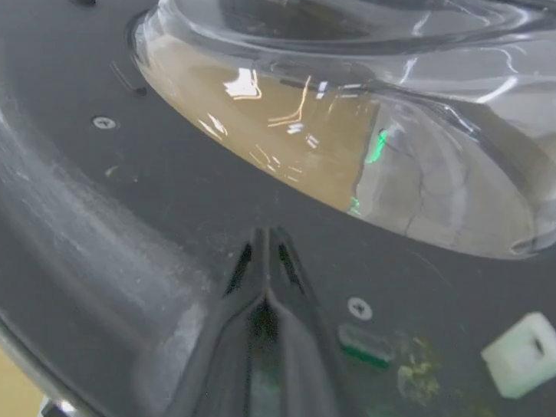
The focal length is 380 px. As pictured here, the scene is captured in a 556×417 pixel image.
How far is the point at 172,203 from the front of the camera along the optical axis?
0.13 meters

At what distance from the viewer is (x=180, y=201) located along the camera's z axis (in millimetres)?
134

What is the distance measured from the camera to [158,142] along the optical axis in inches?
6.07

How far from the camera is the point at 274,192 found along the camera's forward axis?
15.6 cm

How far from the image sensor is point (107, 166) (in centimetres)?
13.4

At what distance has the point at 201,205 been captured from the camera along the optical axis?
136 mm

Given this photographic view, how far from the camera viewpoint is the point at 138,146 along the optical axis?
14.9 cm

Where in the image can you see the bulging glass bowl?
[383, 97]

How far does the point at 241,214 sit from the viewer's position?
0.14m
